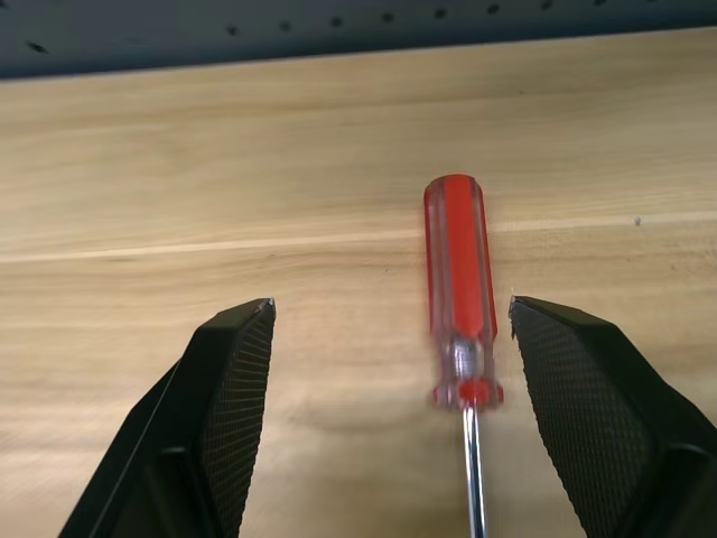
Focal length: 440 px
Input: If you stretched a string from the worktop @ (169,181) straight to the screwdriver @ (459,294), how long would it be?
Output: Around 13.7 centimeters
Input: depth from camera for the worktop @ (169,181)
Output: Around 19.8 centimeters
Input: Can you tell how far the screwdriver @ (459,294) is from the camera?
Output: Around 15.1 centimeters
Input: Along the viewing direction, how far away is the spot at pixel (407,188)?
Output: Around 18.7 centimeters
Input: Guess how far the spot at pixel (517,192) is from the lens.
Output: Around 18.2 centimeters
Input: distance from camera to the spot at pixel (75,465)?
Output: Around 15.6 centimeters
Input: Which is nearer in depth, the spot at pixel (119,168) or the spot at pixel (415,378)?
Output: The spot at pixel (415,378)
